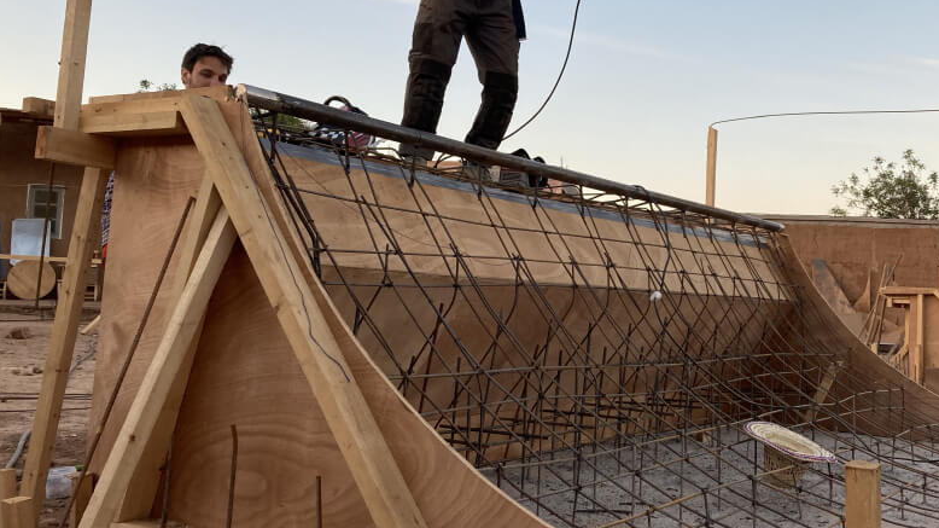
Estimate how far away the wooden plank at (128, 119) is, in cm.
288.9
